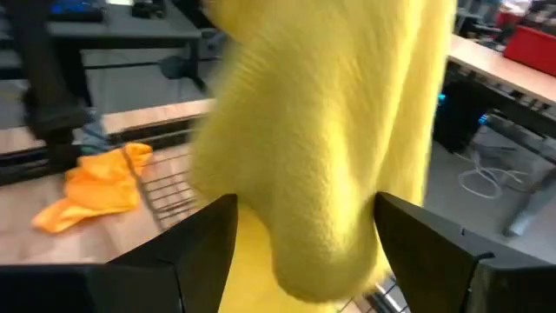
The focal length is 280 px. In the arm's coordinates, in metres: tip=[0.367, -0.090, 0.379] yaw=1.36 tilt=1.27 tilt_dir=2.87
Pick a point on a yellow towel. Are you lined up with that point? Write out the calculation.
Yellow towel: at (314, 139)
Spot straight below the gripper: (310, 205)
Offset right in the picture ~ -0.006 m
Offset up in the picture ~ 0.003 m
Picture right, in the arm's axes = (cos(yaw), sin(yaw)) = (cos(1.36), sin(1.36)) = (0.209, 0.978)
Picture up, in the arm's axes = (-sin(yaw), cos(yaw)) = (-0.978, 0.209)
Move = offset right * picture right + offset up * picture up = -0.006 * (0.209, 0.978) + 0.003 * (-0.978, 0.209) = (-0.004, -0.005) m
Target = tip + move = (0.367, -0.090) + (-0.004, -0.005) = (0.363, -0.095) m
Length of the move = sqrt((-0.004)**2 + (-0.005)**2) = 0.006 m
Lined up (within 0.02 m)? 0.006 < 0.02, so yes
